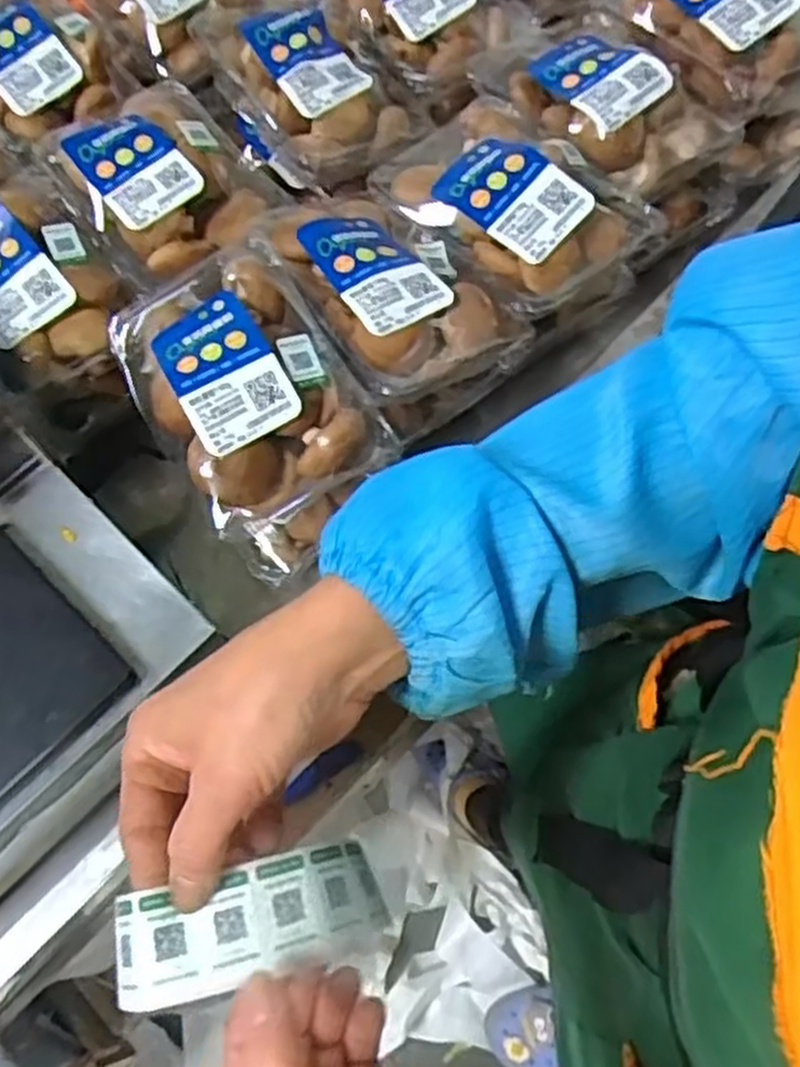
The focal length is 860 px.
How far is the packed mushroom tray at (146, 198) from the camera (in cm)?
62.6
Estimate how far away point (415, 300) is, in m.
0.536
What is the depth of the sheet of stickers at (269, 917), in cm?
34.3
